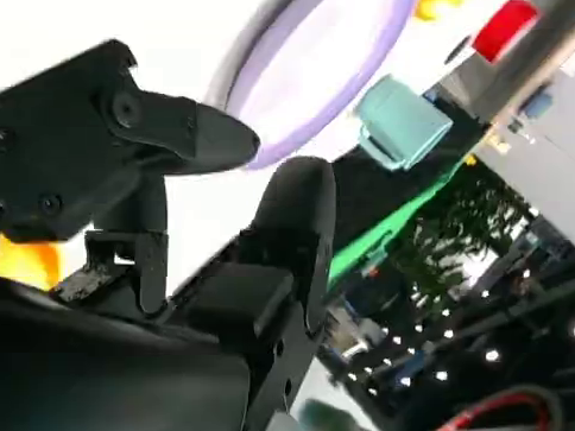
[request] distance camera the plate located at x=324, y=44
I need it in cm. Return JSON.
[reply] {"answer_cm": 36.8}
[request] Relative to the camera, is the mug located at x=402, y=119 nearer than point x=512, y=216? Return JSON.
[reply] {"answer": true}
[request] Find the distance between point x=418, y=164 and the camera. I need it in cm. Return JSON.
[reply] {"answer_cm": 114.5}
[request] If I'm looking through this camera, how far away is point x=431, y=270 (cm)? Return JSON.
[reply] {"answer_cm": 436.3}
